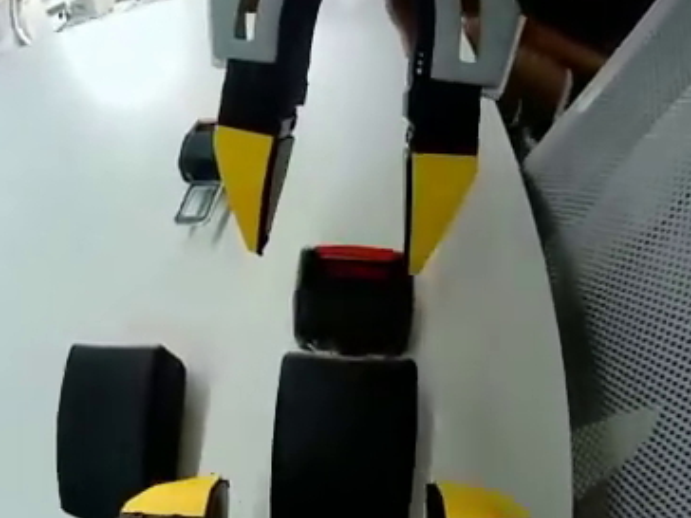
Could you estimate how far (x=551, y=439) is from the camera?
144 millimetres

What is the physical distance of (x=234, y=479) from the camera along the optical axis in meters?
0.133

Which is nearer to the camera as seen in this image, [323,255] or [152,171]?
[323,255]

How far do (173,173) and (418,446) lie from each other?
0.691 feet

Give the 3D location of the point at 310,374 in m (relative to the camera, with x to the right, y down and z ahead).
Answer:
(-0.012, 0.039, 0.131)

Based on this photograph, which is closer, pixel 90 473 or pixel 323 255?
pixel 90 473

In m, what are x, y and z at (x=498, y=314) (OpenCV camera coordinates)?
(0.073, 0.025, 0.180)

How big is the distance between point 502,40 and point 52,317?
23.5cm

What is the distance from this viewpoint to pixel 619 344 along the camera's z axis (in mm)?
161

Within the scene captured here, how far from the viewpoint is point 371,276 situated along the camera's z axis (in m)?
0.157

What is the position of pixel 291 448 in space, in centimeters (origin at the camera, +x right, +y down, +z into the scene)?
(-1.7, 6.0, 11.7)

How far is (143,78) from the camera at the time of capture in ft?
1.097

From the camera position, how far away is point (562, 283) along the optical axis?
0.672ft

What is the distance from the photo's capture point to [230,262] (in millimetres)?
194

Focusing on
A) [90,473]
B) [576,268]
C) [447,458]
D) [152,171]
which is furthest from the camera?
[152,171]

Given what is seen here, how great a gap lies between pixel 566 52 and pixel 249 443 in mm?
738

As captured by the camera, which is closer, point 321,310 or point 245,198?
point 245,198

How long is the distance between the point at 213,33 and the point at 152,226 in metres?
0.133

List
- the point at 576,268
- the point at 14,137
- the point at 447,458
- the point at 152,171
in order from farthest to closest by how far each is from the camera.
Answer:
1. the point at 14,137
2. the point at 152,171
3. the point at 576,268
4. the point at 447,458

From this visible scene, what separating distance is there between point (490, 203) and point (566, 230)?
4.9 centimetres

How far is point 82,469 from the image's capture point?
10.8 centimetres

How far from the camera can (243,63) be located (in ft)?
0.363

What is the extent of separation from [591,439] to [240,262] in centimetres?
19.3
